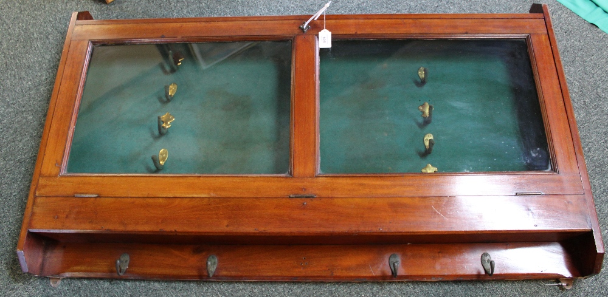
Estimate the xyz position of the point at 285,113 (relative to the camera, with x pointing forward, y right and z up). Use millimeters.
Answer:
(1051, -40, 76)

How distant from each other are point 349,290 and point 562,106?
0.62 metres

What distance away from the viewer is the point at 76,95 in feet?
3.57

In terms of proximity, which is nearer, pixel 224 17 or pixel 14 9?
pixel 224 17

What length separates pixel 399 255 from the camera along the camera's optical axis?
1038 millimetres

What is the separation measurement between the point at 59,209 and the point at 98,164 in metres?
0.12

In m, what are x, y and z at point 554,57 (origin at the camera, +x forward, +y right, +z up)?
(1.09, 0.57, 0.21)

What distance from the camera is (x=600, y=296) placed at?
111cm

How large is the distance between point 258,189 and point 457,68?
548mm

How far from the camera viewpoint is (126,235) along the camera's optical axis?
1.00 meters

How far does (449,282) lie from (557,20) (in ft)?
2.87

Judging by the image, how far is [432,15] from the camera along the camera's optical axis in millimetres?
1138

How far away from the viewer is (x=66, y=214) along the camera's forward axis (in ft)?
3.20

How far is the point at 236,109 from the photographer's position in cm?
110

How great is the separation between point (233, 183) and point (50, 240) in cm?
43

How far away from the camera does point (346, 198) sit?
965mm

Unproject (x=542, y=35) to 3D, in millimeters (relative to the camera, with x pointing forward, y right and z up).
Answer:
(1113, 551, 261)

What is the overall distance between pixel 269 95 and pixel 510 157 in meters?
0.54

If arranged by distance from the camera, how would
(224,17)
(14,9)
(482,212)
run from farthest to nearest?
(14,9)
(224,17)
(482,212)

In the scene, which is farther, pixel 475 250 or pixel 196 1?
pixel 196 1

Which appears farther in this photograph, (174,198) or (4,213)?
(4,213)

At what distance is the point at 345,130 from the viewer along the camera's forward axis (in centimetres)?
105

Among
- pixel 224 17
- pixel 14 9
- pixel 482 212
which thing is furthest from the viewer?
pixel 14 9
